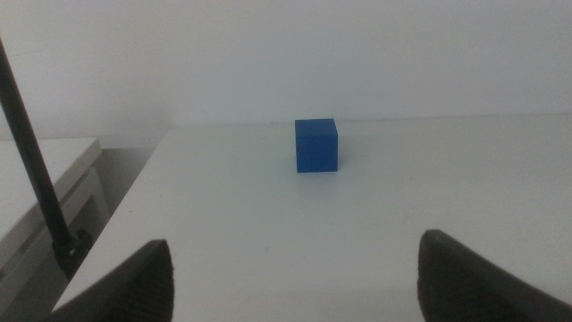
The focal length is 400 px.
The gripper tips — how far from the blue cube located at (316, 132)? 14.7in
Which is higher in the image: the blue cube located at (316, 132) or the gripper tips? The blue cube located at (316, 132)
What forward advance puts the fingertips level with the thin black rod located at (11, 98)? 12.5in
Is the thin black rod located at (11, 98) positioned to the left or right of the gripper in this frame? Left
